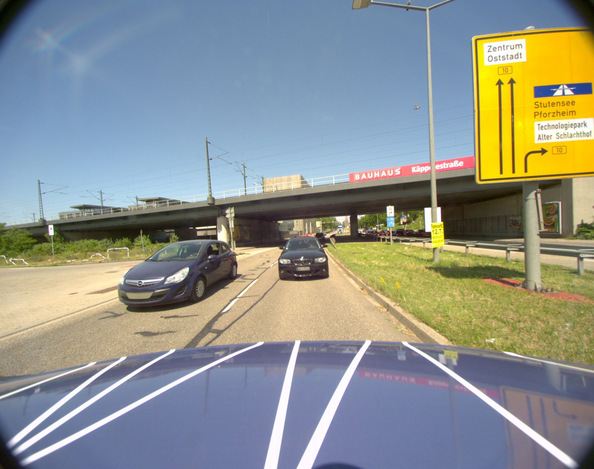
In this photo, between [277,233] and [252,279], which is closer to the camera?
[252,279]

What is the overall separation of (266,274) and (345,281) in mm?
3535

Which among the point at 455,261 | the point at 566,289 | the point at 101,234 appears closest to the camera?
the point at 566,289

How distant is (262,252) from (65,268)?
15.3m

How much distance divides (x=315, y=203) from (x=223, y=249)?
19948mm

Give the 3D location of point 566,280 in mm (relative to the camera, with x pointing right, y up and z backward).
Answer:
(7197, -1175, -5591)

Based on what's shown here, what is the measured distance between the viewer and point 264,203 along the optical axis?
2828 centimetres

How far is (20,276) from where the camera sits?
41.6 ft

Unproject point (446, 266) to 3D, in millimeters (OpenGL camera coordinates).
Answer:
(5662, -1147, -7954)

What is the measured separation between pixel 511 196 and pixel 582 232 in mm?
8421

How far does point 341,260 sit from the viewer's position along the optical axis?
10433mm

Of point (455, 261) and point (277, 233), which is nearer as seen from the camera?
point (455, 261)

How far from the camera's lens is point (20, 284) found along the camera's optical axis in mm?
9927

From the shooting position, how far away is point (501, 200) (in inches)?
952

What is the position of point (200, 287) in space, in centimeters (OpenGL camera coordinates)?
(-239, -123, -511)

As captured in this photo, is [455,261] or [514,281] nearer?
[514,281]

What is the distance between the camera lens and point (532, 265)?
7.46 m

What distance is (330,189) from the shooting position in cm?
2305

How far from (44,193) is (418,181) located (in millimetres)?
67319

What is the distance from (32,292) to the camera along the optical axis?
786 centimetres

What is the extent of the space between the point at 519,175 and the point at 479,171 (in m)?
0.72

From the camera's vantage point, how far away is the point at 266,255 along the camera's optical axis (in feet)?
57.1

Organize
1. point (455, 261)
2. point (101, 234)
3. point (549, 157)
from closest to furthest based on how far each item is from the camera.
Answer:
point (549, 157), point (455, 261), point (101, 234)
